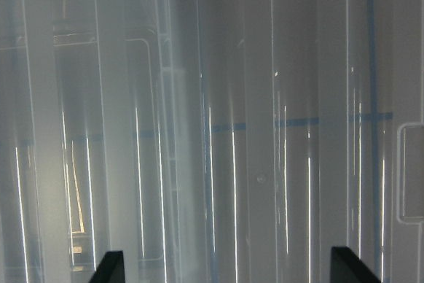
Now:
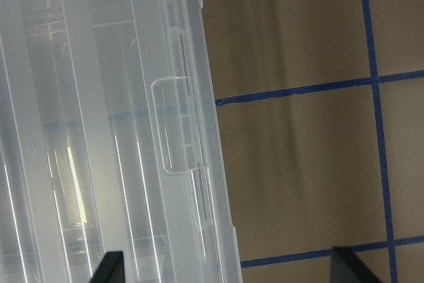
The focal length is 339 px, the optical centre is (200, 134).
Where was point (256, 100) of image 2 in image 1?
hidden
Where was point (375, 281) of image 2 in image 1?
on the gripper
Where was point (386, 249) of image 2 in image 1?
out of view
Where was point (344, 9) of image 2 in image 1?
hidden
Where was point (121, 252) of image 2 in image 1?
on the gripper
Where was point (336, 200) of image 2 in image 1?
hidden
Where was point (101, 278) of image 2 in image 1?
on the gripper
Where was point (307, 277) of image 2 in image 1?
out of view
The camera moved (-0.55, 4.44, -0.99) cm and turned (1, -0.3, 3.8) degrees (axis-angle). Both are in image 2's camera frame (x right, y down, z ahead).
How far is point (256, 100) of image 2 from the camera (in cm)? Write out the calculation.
Match in image 1: hidden, so can't triangulate
Estimated depth ≈ 48.1 cm
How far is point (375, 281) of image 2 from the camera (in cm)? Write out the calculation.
Match in image 1: it moves with the camera, so can't triangulate
Estimated depth ≈ 11.5 cm
